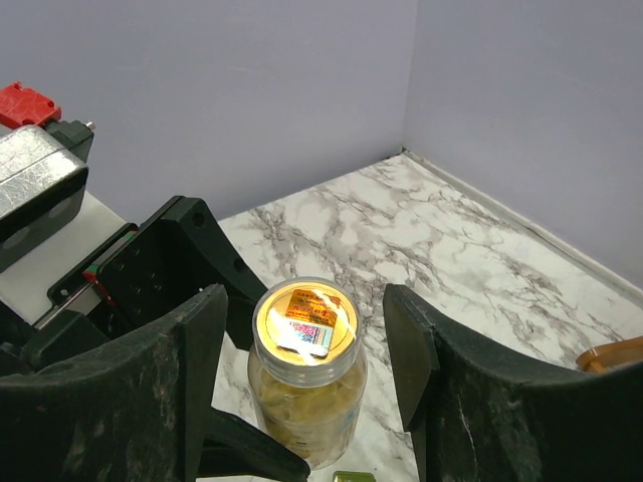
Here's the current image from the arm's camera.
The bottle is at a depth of 13.4 cm.
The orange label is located 0.6 cm from the end effector's fingertips.
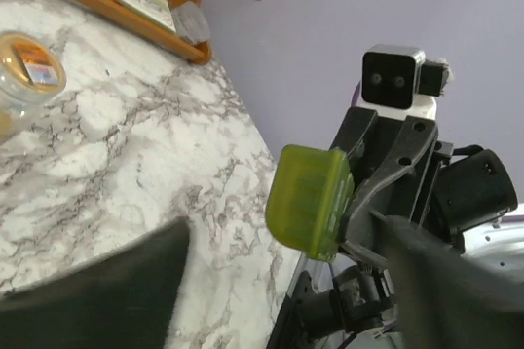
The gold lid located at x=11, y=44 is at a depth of 20.4 cm.
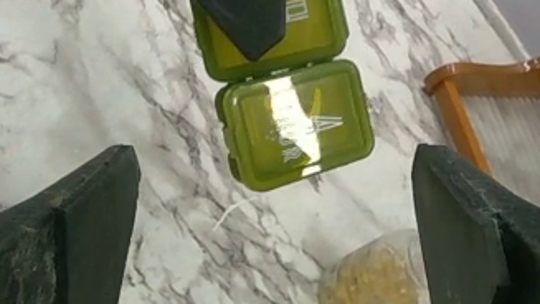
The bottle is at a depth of 36.8 cm.
